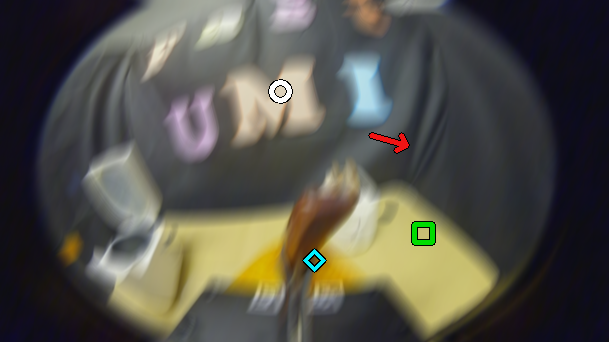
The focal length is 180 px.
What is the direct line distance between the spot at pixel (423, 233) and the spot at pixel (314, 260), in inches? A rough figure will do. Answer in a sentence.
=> The Euclidean distance from the spot at pixel (423, 233) to the spot at pixel (314, 260) measures 20 in.
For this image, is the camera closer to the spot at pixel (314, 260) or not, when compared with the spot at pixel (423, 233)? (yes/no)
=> yes
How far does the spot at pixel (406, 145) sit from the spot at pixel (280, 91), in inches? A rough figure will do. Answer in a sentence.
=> As the crow flies, the spot at pixel (280, 91) to the spot at pixel (406, 145) is 24 in.
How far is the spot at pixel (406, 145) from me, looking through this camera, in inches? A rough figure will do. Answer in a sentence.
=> From the lens, the spot at pixel (406, 145) is about 26 in away.
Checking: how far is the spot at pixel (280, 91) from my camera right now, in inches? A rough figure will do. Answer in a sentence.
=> The distance between the lens and the spot at pixel (280, 91) is 24 in.
